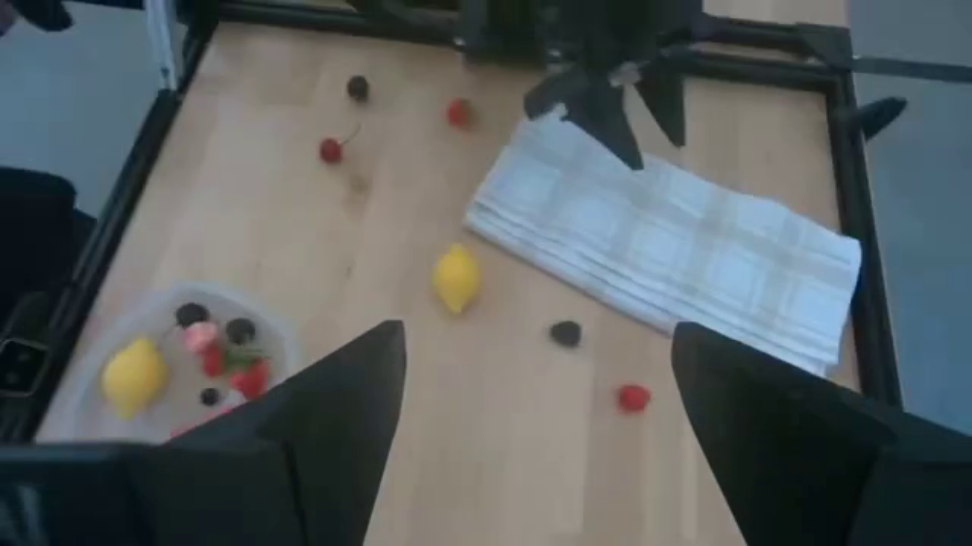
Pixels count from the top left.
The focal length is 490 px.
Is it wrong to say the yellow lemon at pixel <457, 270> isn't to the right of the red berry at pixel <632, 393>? no
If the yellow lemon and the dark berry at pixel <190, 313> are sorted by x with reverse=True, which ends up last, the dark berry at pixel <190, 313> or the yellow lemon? the dark berry
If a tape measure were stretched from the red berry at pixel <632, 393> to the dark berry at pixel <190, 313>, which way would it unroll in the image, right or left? left
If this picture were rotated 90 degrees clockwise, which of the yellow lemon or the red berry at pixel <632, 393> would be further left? the red berry
